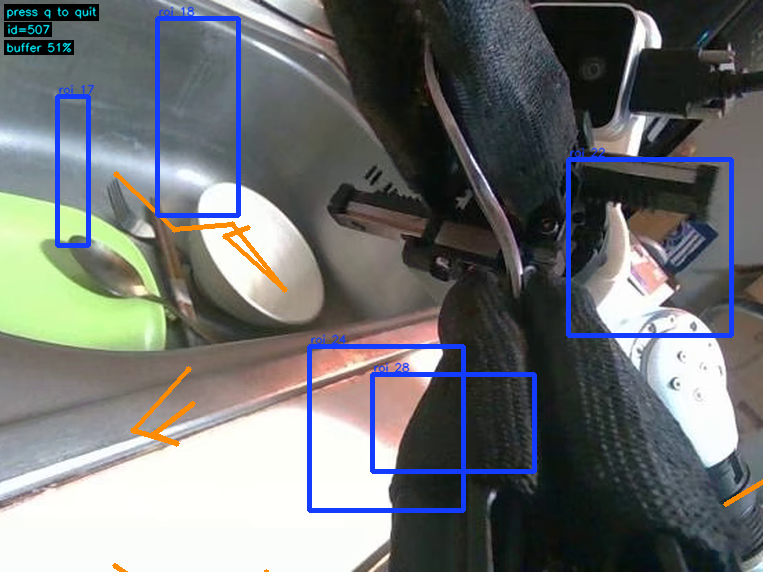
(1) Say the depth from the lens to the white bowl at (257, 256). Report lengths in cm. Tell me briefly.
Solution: It's 56.3 cm away.
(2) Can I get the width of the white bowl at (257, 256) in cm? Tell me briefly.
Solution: Roughly 15.5 cm.
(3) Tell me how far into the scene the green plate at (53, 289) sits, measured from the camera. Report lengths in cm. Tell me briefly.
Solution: The depth is 39.0 cm.
